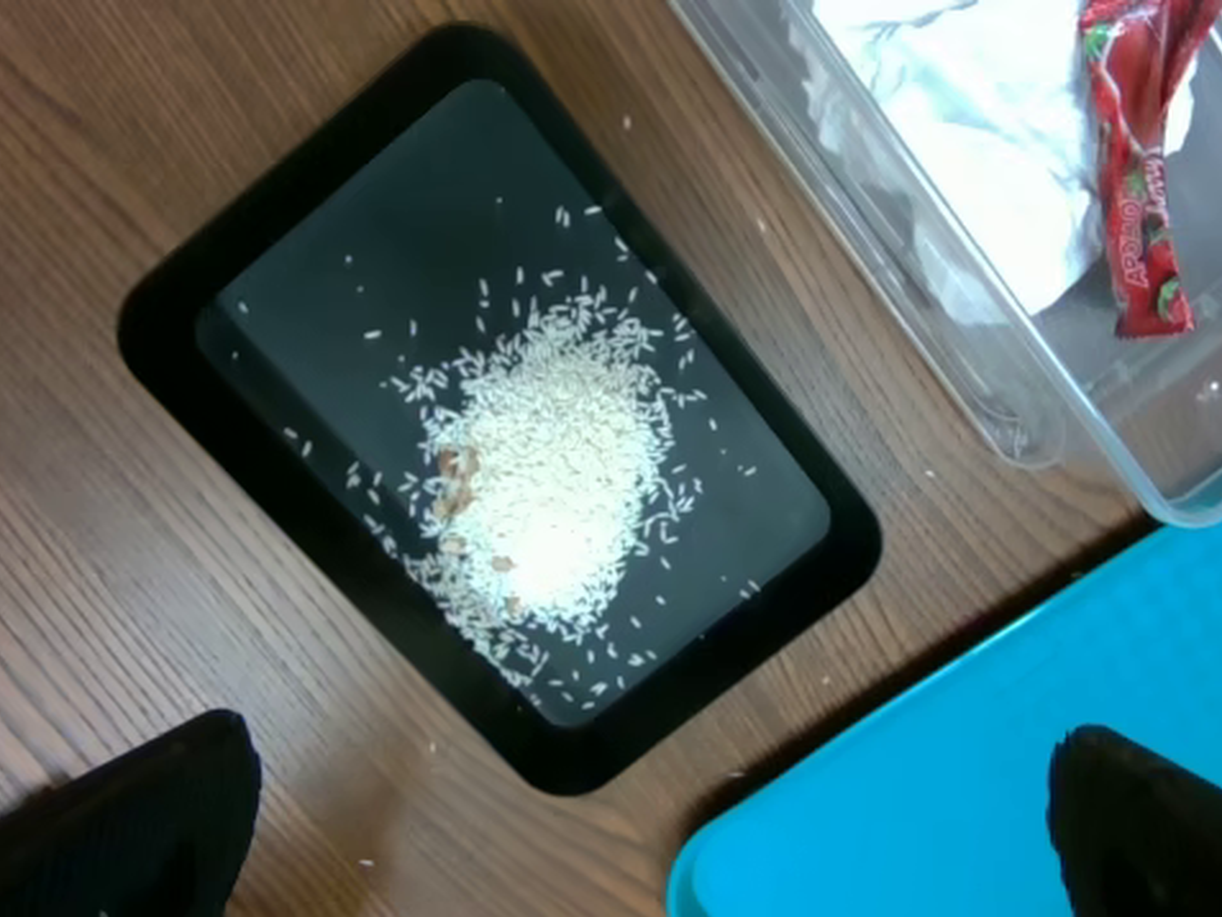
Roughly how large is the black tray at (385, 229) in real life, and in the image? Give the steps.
Actual size: about 29.5 cm
Edge pixels: (283, 162), (728, 682)
Size in pixels = sqrt((728 - 283)^2 + (682 - 162)^2) = 684 px
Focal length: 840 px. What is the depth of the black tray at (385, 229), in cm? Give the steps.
Depth = focal length * actual size / size in pixels = 840 * 29.5 / 684 = 36.2 cm
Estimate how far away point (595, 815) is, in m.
0.406
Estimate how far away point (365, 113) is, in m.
0.332
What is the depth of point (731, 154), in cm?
34.7
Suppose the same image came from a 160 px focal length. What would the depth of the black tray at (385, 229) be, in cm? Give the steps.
Depth = focal length * actual size / size in pixels = 160 * 29.5 / 684 = 6.9 cm
